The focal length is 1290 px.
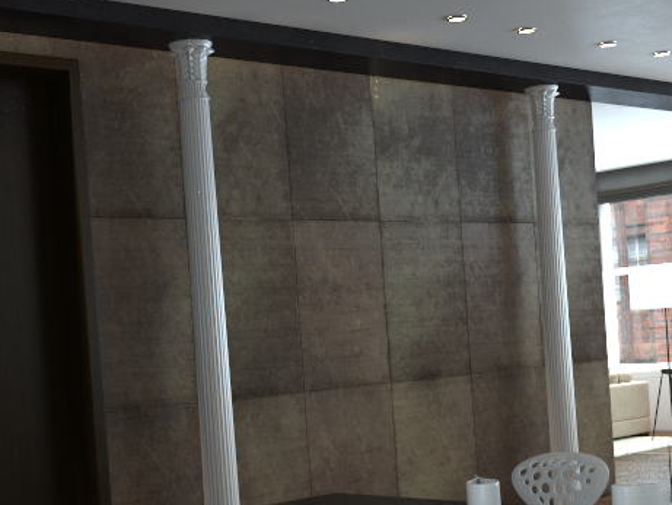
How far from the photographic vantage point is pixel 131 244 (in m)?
6.78

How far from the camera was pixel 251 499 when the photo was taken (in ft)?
23.5

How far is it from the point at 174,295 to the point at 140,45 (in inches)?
51.8

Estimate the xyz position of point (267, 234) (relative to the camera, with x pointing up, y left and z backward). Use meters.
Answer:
(0.10, 0.39, -7.42)

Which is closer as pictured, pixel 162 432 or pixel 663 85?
pixel 162 432

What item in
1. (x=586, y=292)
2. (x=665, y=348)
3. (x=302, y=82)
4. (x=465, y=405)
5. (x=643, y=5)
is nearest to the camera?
(x=643, y=5)

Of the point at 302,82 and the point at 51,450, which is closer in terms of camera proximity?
the point at 51,450

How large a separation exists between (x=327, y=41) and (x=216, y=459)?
2392 millimetres

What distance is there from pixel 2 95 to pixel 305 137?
1856 millimetres

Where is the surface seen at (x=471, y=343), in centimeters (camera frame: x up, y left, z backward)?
(-60, -90, -853)

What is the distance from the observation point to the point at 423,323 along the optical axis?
8.24 m

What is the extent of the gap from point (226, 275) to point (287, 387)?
76 centimetres

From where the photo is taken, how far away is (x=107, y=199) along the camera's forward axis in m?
6.71

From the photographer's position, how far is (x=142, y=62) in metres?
6.95

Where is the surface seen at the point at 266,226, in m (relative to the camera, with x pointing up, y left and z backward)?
(0.14, 0.40, -7.42)

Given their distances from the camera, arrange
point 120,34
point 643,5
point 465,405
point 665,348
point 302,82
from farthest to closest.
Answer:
point 665,348
point 465,405
point 302,82
point 643,5
point 120,34

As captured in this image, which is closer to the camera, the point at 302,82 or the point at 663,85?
the point at 302,82

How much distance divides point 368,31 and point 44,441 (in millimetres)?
2867

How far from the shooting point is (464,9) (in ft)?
23.0

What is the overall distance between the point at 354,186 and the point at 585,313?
240 cm

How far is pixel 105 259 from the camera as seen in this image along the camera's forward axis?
667 centimetres

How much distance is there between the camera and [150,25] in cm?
647

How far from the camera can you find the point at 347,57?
7501 mm
